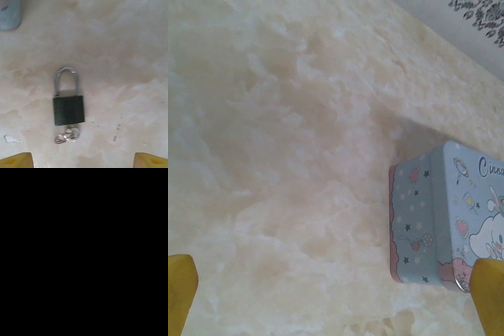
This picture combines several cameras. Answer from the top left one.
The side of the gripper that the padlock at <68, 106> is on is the left.
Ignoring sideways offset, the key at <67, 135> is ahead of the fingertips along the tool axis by 0.09 meters.
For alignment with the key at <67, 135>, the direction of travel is left.
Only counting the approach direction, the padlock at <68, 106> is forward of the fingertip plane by 0.09 meters.
